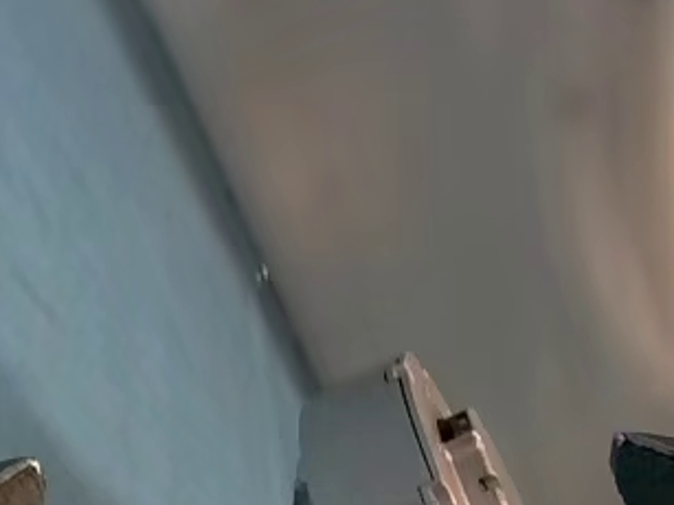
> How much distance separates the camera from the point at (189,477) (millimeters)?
Somewhere near 393 millimeters.
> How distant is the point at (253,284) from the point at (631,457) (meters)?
0.611 meters
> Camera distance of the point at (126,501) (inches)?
Its depth is about 12.1 inches.
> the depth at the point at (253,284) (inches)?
Around 27.9 inches.
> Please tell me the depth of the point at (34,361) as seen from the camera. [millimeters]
I'd say 276 millimeters.
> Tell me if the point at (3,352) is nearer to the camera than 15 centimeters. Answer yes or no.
no
